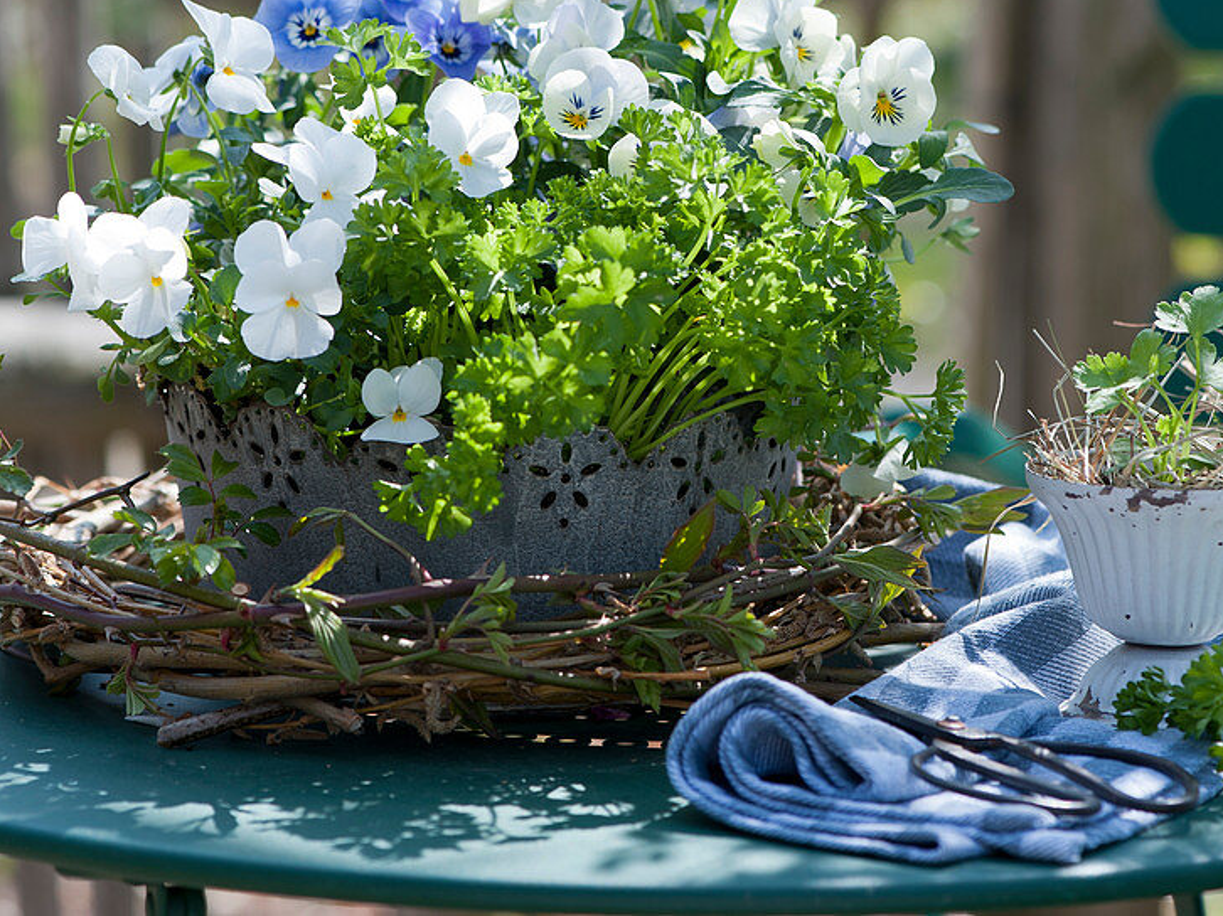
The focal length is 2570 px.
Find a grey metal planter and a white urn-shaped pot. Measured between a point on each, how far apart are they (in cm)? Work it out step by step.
Grey metal planter: at (528, 517), depth ≈ 103.6 cm
White urn-shaped pot: at (1158, 569), depth ≈ 101.4 cm
Difference across the image ≈ 25.1 cm
Depth difference = 103.6 - 101.4 = 2.2 cm
Total distance = √(difference across the image² + depth difference²) = √(25.1² + 2.2²) = 25.2 cm
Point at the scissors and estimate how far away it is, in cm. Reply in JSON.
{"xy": [1033, 753], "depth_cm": 95.4}
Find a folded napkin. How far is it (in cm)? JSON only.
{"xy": [974, 682], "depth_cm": 103.7}
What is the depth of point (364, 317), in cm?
103.7
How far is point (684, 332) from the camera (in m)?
1.020
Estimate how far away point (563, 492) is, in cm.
103.7
